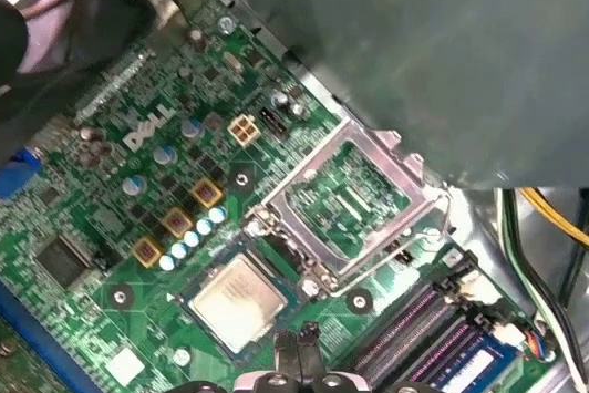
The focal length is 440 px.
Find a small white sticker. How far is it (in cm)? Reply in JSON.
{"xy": [124, 364], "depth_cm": 19.3}
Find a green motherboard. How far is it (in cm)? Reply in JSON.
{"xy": [94, 208], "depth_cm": 19.6}
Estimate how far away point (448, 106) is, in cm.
12.4
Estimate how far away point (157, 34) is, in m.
0.173
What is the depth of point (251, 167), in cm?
19.6
